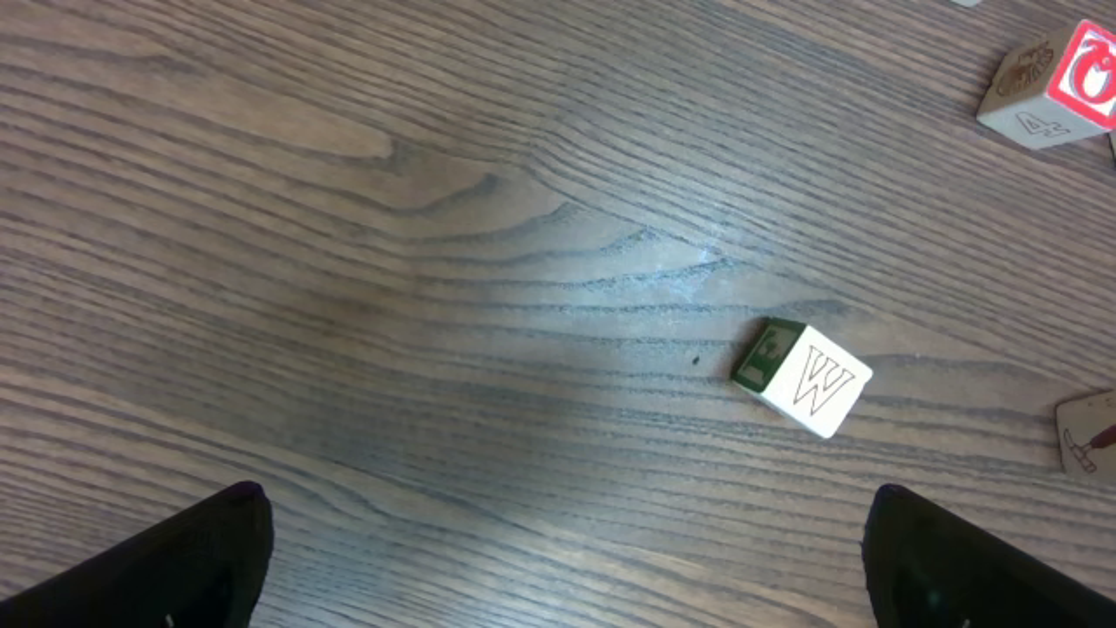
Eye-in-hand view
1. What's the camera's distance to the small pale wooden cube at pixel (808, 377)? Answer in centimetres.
Estimated at 19.5 cm.
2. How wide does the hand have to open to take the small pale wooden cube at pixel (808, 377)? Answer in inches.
About 1.5 in.
